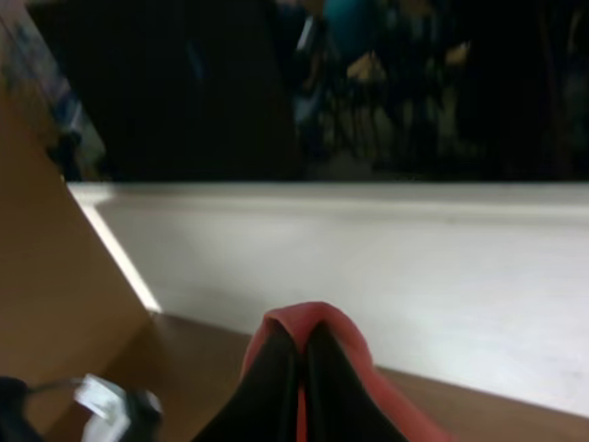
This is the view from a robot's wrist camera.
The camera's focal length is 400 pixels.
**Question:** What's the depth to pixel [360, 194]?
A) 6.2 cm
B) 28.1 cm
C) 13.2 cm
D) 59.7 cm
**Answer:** D)

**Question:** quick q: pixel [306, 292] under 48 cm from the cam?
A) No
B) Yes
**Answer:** A)

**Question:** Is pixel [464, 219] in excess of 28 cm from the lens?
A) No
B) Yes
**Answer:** B)

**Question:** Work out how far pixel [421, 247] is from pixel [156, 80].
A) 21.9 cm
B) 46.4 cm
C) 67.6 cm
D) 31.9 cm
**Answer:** C)

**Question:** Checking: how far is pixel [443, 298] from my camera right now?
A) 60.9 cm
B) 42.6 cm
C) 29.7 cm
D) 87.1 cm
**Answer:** A)

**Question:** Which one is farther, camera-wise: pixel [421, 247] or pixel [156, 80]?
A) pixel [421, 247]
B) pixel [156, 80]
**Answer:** B)

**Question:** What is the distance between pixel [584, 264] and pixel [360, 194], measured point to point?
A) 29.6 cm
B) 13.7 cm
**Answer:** A)

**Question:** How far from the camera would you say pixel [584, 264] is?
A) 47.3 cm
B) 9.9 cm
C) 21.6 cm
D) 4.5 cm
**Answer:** A)

